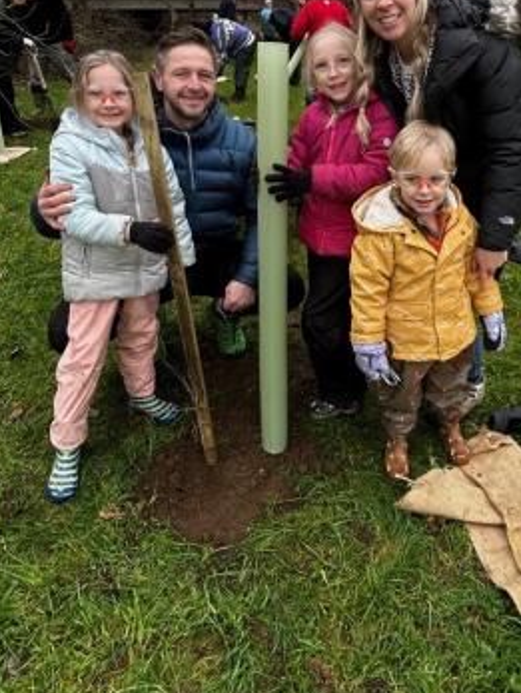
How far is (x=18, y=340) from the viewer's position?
368 cm

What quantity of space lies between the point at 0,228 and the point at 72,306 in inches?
124

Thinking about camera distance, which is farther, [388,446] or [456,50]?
[388,446]

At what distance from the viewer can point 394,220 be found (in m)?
2.04

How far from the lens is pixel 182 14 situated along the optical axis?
1722cm

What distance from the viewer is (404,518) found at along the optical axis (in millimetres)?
2385

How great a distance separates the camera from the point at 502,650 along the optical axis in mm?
1977

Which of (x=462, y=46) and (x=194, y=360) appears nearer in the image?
(x=462, y=46)

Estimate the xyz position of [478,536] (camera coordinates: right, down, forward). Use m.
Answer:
(0.81, 0.68, 2.26)

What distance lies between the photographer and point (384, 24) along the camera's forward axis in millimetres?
1832

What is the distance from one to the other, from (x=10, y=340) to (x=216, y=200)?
1693 mm

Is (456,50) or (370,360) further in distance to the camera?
(370,360)

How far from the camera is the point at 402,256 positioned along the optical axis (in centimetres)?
210

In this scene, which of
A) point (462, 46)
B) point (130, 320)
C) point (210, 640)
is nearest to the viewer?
point (462, 46)

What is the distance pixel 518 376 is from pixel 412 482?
103 cm

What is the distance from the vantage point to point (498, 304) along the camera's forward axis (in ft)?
7.28

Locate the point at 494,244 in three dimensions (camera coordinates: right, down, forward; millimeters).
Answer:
(863, -372, 2053)

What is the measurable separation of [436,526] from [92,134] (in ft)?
6.39

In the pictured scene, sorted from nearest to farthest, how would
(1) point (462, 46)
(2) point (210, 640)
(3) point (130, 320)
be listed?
(1) point (462, 46) → (2) point (210, 640) → (3) point (130, 320)

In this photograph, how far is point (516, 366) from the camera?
123 inches

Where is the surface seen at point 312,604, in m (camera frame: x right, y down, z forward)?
(0.19, 0.83, 2.17)

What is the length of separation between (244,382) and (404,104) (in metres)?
1.63

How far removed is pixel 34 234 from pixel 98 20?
14217 mm
